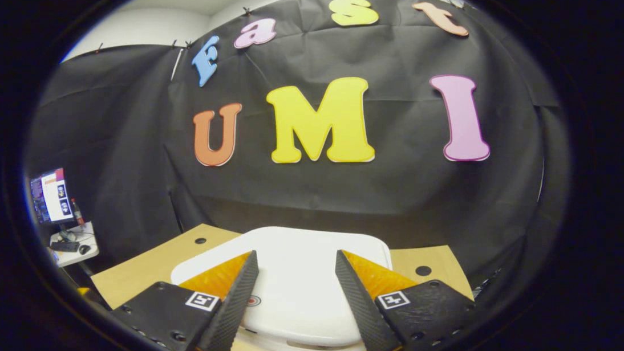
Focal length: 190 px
What's the distance from my viewpoint to the spot at (163, 72) (centimeters)? 69.0 centimetres.
Where along the depth axis is the spot at (333, 94), counting from the camera (centimeters)? 51.6 centimetres.
Is the spot at (290, 57) out past 30 centimetres from the camera? Yes.
what's the real distance the spot at (197, 224) to the spot at (290, 57)
(in centimeters) 104.9 centimetres.
